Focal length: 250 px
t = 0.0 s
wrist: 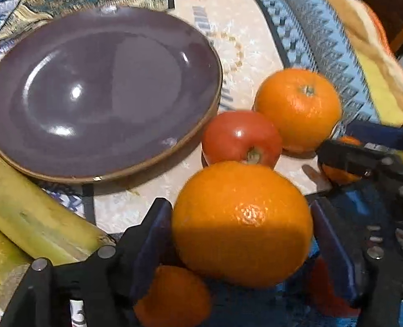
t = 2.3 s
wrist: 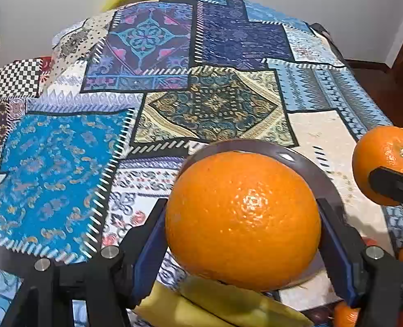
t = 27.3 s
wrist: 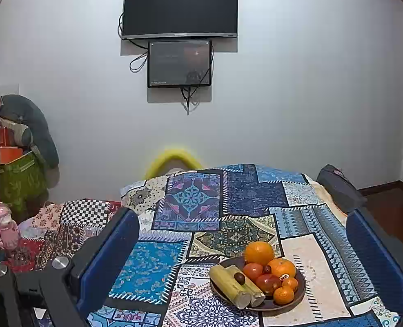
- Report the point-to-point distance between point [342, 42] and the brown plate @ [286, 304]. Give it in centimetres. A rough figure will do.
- Straight line: 186 cm.
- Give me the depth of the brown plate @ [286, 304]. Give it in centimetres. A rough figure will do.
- That's 39 cm.
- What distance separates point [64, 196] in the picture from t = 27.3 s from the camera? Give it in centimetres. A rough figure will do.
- Roughly 170 cm from the viewpoint.
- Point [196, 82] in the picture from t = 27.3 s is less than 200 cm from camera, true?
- Yes.
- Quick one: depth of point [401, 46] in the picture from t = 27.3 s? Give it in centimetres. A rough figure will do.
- Roughly 154 cm from the viewpoint.
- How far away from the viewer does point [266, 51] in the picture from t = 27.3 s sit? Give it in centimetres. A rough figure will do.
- Roughly 151 cm.
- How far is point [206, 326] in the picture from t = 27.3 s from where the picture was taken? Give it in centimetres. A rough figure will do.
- Maybe 37 cm.
